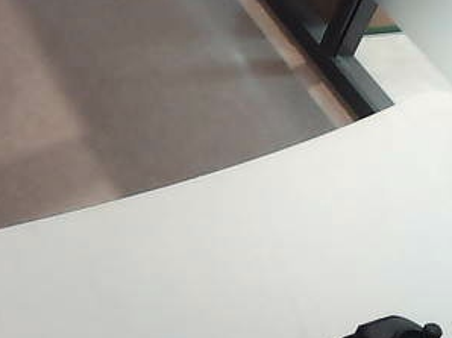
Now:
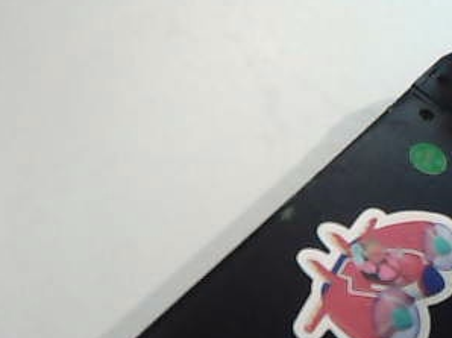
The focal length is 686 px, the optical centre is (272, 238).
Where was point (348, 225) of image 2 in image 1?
out of view
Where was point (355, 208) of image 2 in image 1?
out of view
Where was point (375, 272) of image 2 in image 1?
out of view
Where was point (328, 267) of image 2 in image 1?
out of view
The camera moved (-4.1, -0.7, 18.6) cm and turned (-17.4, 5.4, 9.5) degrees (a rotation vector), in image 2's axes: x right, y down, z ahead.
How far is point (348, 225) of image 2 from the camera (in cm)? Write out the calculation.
In image 1: out of view, so can't triangulate
Depth ≈ 16.0 cm
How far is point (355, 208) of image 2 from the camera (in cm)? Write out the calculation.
In image 1: out of view, so can't triangulate
Depth ≈ 16.3 cm
